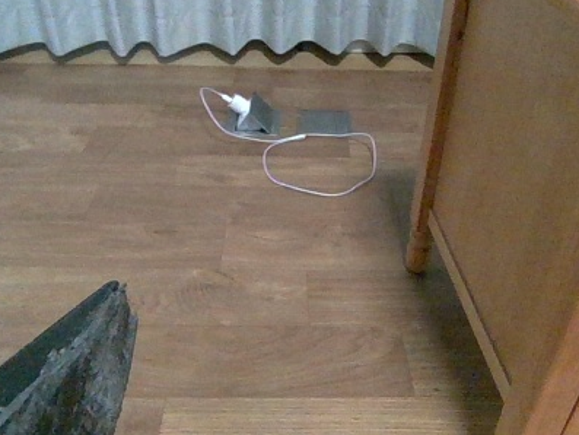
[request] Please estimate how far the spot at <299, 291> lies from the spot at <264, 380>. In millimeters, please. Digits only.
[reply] 173
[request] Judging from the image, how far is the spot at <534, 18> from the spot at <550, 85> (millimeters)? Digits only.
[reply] 67
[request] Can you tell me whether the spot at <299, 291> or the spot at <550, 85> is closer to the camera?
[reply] spot at <550, 85>
